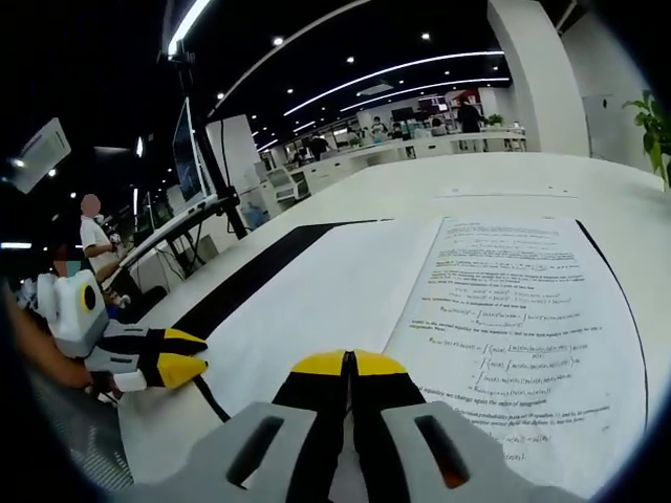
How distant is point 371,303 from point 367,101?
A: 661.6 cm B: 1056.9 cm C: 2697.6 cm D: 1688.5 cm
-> A
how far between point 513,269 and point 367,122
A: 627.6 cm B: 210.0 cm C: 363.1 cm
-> A
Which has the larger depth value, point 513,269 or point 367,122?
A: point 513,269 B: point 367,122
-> B
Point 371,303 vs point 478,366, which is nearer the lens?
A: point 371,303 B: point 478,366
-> B
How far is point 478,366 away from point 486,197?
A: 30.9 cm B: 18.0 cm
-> A
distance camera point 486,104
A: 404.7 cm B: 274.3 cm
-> A
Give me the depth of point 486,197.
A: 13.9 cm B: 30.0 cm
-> B
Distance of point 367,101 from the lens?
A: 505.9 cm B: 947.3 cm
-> A
